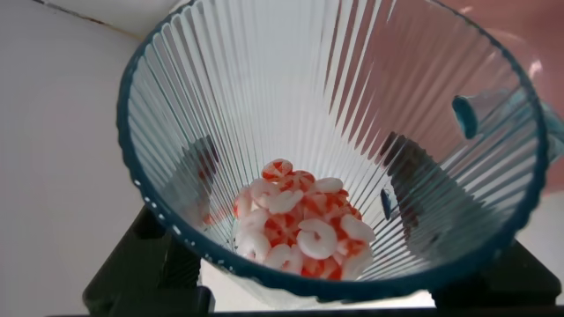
Guess how far pixel (x=104, y=32) is from the lens. [m] Use a full sentence.
Answer:
Measured from the camera, pixel (x=104, y=32) is 0.414 metres away.
What's the z-distance of pixel (x=93, y=238) from the camera in m? Use a full sentence.
Answer:
Pixel (x=93, y=238) lies at roughly 0.307 metres from the camera.
Does pixel (x=99, y=119) or pixel (x=150, y=286) sit farther from the camera? Use a full sentence.
Answer:
In this photo, of pixel (x=99, y=119) and pixel (x=150, y=286), the more distant one is pixel (x=99, y=119).
the depth at pixel (x=60, y=84) in m? Use a full sentence.
Answer:
The camera is separated from pixel (x=60, y=84) by 0.338 metres.
How far from pixel (x=150, y=286) is pixel (x=60, y=84) in m? Use a full sentence.
Answer:
Taking depth into account, pixel (x=60, y=84) and pixel (x=150, y=286) are 0.377 metres apart.
In this image, is pixel (x=92, y=203) over 0.5 metres away from the camera?
Answer:
no
